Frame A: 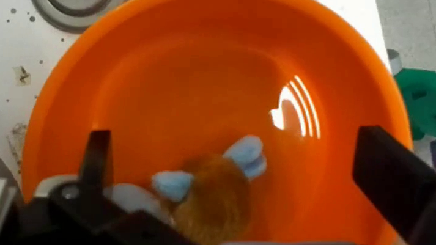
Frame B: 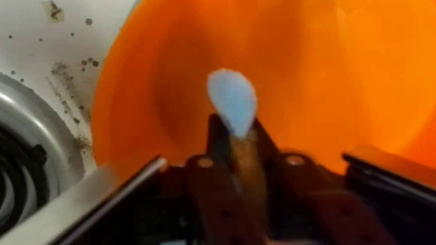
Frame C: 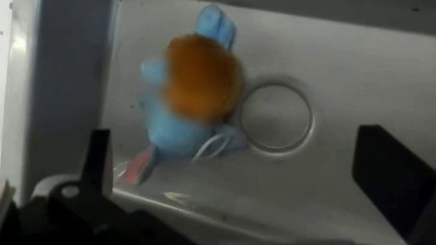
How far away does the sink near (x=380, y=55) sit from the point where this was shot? about 0.229m
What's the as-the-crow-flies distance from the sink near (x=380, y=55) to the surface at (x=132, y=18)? about 0.132m
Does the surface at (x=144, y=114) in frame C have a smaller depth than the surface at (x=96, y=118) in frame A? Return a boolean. false
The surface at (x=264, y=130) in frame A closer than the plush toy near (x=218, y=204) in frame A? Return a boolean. false
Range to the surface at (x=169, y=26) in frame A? about 0.203m
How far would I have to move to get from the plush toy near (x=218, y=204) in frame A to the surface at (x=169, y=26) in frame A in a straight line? about 0.082m
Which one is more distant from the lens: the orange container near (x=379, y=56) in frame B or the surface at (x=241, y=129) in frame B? the orange container near (x=379, y=56) in frame B
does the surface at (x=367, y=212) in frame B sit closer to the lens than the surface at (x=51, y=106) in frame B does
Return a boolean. true
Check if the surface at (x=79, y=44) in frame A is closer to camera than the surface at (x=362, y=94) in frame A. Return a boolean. true
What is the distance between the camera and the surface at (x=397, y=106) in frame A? about 0.199m
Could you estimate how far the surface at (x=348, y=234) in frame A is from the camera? about 0.209m
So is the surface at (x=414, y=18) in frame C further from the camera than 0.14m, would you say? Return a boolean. true
